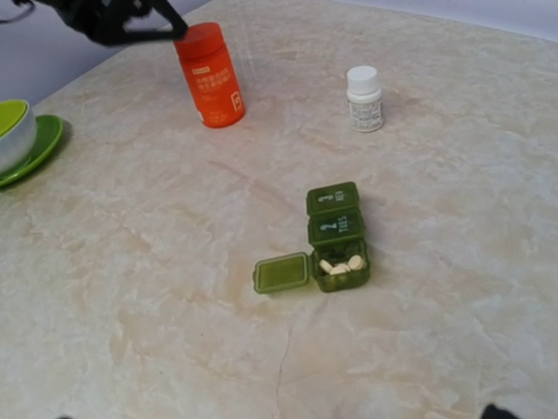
Prompt: If the camera turned toward the small white bottle located at (x=364, y=91) and badly overshot, from which edge of the view would the small white bottle located at (x=364, y=91) leave, right or left?
Response: Left.

Prompt: Should a rope on the small white bottle located at (x=364, y=91) be pulled rightwards to centre it in the frame?
Response: No.

